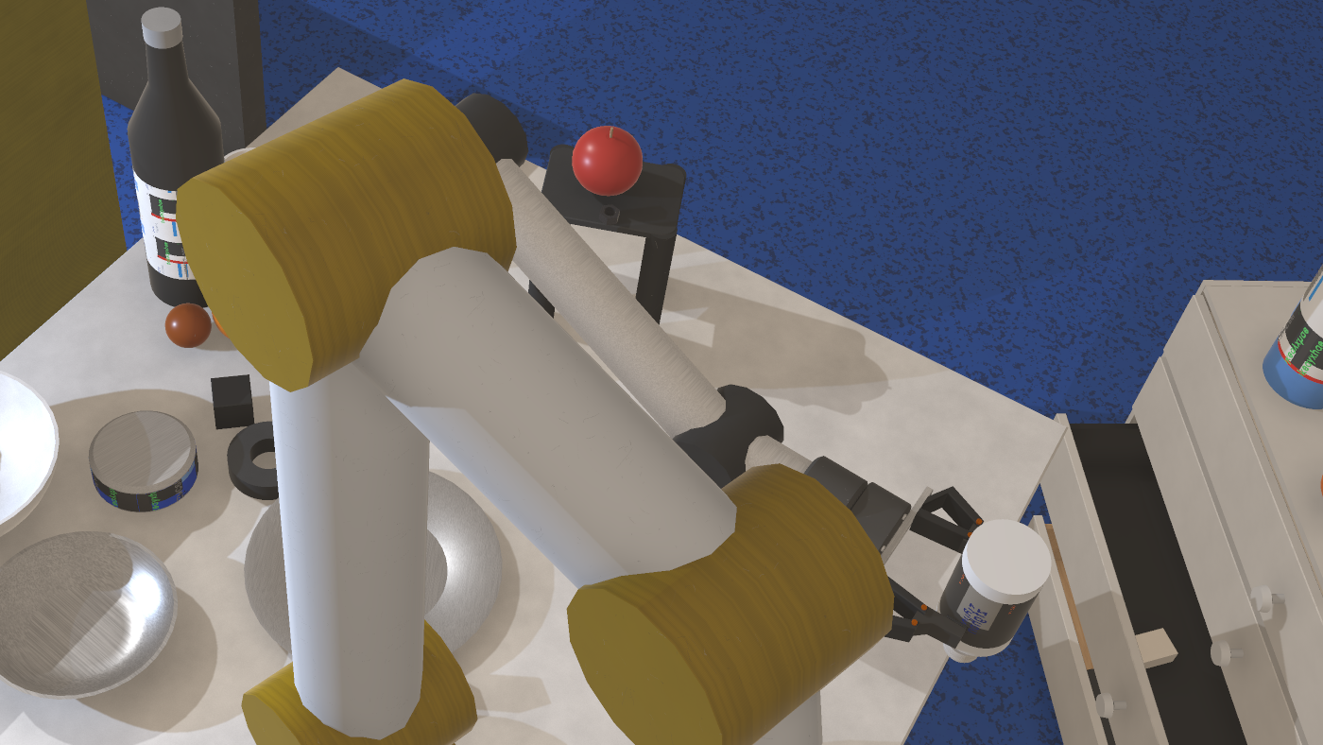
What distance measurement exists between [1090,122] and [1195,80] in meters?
0.257

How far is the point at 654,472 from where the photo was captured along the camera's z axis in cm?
79.8

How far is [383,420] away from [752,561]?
8.17 inches

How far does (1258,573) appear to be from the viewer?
5.709 feet

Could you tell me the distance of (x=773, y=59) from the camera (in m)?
2.886

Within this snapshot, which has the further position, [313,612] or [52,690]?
[52,690]

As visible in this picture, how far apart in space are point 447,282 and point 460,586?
25.21 inches

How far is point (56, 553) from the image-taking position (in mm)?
1338

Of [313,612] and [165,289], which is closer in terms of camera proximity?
[313,612]

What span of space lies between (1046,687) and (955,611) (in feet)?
3.168

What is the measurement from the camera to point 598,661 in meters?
0.831

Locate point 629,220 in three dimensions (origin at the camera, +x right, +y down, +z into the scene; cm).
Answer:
(-2.8, -13.2, 147.9)

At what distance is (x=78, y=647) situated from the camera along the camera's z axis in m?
1.309

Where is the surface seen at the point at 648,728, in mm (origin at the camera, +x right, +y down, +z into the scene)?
(-6, 173, 825)

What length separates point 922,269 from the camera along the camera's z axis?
8.563ft

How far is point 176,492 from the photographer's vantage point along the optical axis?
1.394 meters

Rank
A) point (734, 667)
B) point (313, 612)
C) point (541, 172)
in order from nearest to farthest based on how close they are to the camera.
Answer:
point (734, 667)
point (313, 612)
point (541, 172)

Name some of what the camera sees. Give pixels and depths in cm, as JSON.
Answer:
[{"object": "bottle", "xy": [994, 586], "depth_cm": 121.0}]
